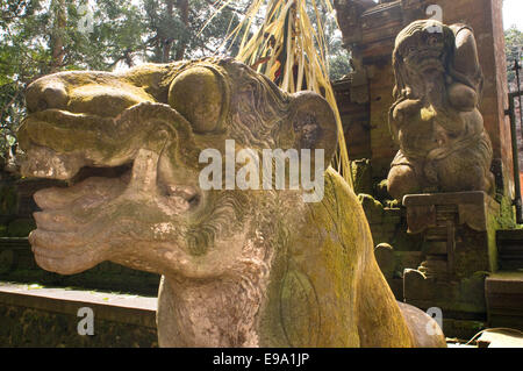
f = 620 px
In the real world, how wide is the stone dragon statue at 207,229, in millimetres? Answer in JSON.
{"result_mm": 531}
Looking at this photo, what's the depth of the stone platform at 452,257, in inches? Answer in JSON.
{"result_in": 144.4}
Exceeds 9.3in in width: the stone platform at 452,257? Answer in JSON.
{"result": true}
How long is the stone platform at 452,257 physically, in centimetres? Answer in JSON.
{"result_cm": 84.9}
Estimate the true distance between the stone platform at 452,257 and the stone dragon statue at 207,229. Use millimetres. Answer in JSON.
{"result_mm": 2802}
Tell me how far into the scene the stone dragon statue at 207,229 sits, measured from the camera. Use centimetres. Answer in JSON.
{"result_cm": 118.2}
